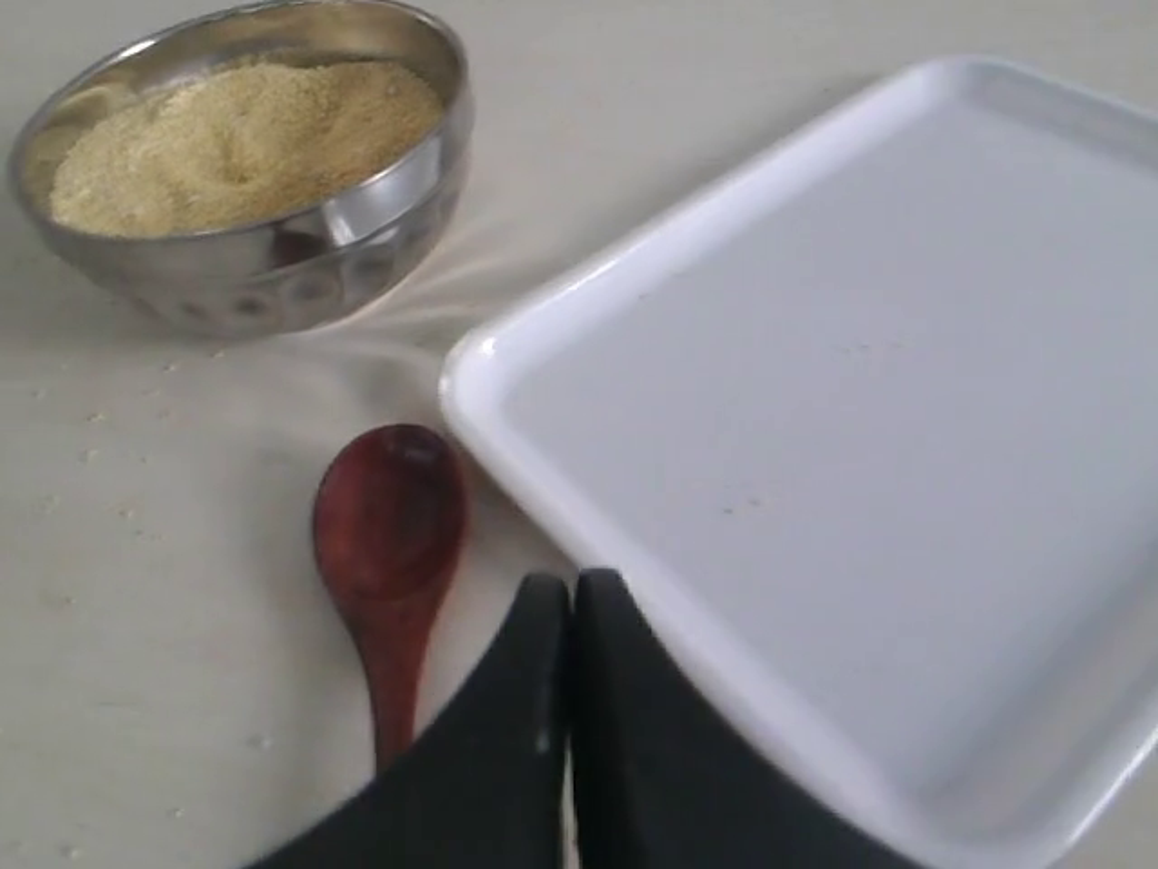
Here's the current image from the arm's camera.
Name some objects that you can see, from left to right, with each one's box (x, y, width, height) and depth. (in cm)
- metal bowl: [9, 0, 463, 339]; 24.5 cm
- yellow granular food: [51, 62, 392, 175]; 30.4 cm
- red wooden spoon: [313, 424, 156, 347]; 23.1 cm
- white plastic tray: [443, 58, 715, 811]; 25.2 cm

